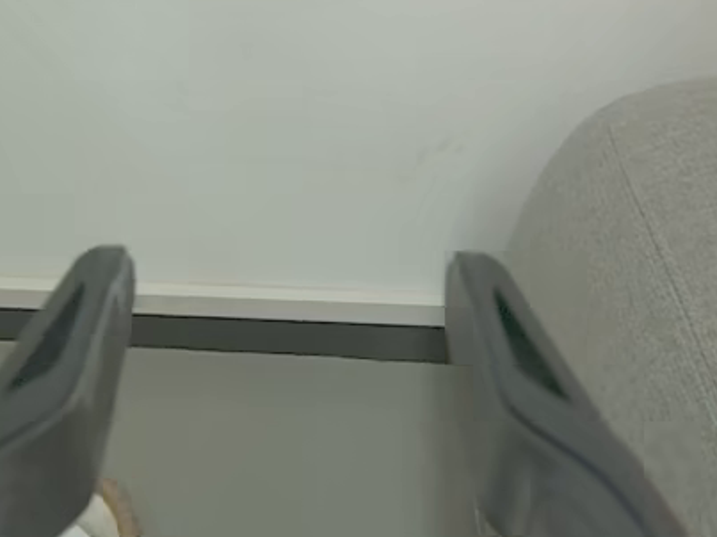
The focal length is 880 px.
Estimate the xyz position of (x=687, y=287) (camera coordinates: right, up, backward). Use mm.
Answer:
(127, -7, -346)

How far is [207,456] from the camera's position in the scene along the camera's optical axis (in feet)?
2.262

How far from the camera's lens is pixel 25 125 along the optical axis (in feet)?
2.137

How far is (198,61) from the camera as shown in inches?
24.27

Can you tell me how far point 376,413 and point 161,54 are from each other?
342 millimetres

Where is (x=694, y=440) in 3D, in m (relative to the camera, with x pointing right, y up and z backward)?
(0.111, -0.057, -0.299)

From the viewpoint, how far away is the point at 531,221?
1.649 feet

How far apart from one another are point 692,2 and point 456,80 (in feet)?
0.540

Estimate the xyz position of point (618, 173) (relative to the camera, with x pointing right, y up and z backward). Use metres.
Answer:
(0.124, 0.047, -0.424)

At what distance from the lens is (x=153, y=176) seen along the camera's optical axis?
2.222 feet

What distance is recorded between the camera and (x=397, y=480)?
678mm

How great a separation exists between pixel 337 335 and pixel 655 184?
40.1 centimetres

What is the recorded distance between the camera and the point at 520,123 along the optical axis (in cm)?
63.9

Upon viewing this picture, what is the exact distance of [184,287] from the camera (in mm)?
742

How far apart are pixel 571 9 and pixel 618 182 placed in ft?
0.709

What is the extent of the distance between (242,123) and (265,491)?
0.282 m

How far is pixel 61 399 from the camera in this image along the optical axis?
8.1 cm

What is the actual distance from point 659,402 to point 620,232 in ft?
0.332
